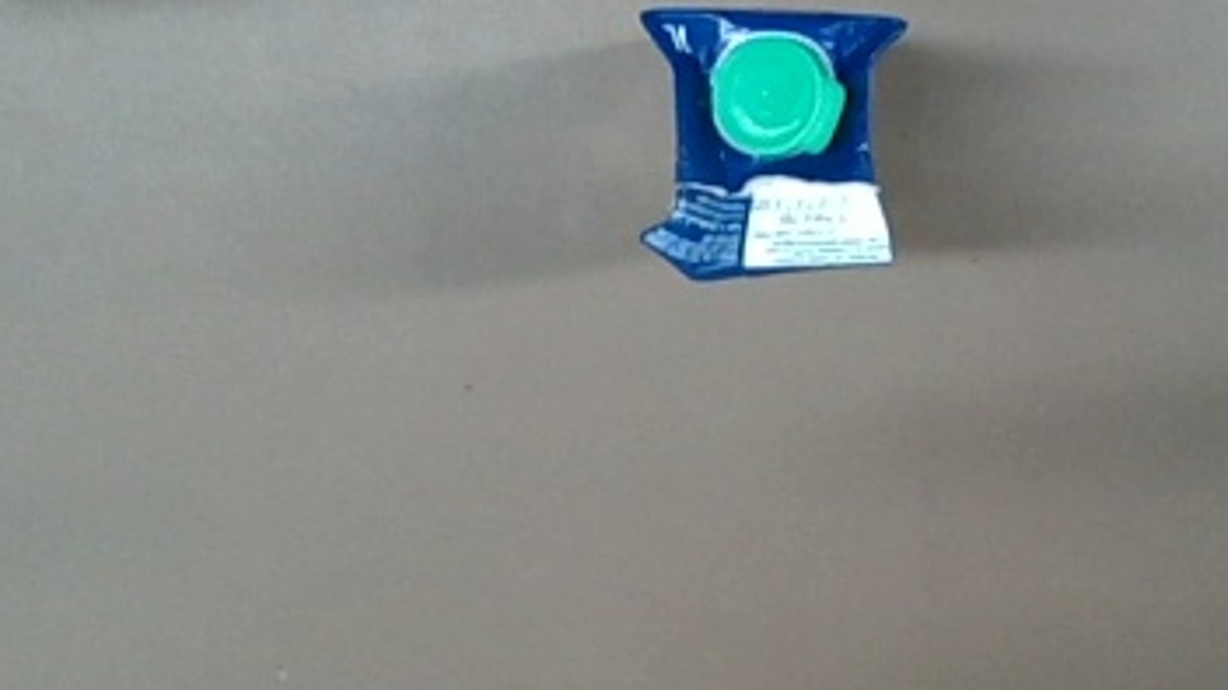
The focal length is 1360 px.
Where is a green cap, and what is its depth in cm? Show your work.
Pixel: (774, 92)
Opposite edges: (711, 96), (844, 96)
Size in the image = 844 − 711 = 133 px
Physical size ≈ 3.4 cm
Depth = focal length × physical size / size in the image = 1360 × 3.4 / 133 = 34.8 cm
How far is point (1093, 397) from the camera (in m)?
0.568
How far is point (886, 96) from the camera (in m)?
0.545
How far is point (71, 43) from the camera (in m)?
0.540
